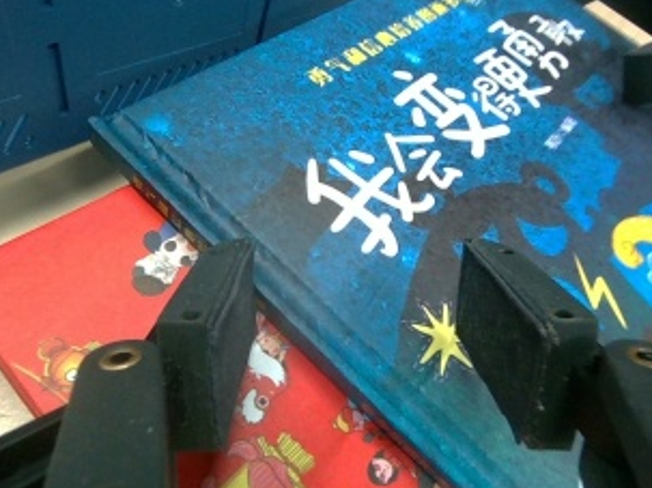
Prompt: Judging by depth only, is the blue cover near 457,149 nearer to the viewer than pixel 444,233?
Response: no

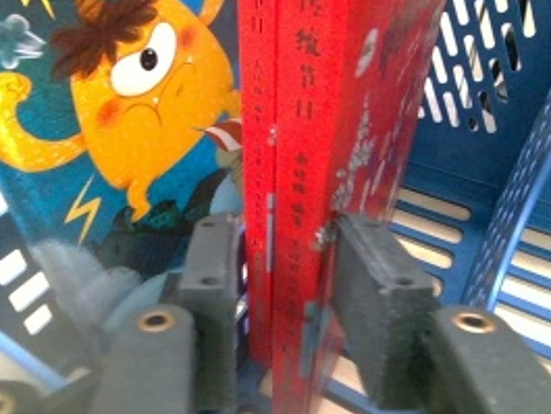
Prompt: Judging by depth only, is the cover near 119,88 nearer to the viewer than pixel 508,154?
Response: yes

